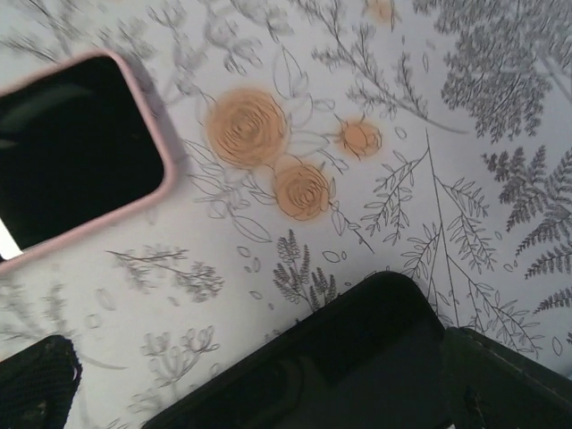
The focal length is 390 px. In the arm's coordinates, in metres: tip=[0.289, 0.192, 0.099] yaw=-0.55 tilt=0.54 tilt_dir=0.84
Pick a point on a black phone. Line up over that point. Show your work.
Black phone: at (338, 357)
Going straight down, the gripper lands at: (245, 306)
Offset right in the picture ≈ 0.043 m
Offset up in the picture ≈ -0.024 m
Picture right, in the arm's axes = (cos(yaw), sin(yaw)) = (cos(-0.55), sin(-0.55)) = (0.853, -0.523)
Picture up, in the arm's axes = (-sin(yaw), cos(yaw)) = (0.523, 0.853)
Move = offset right × picture right + offset up × picture up = 0.043 × (0.853, -0.523) + (-0.024) × (0.523, 0.853) = (0.024, -0.043) m
Target = tip + move = (0.289, 0.192) + (0.024, -0.043) = (0.313, 0.149) m
Distance to move = √(0.024² + (-0.043)²) = 0.049 m
Lined up already (within 0.02 m)? 0.049 ≥ 0.02, so no
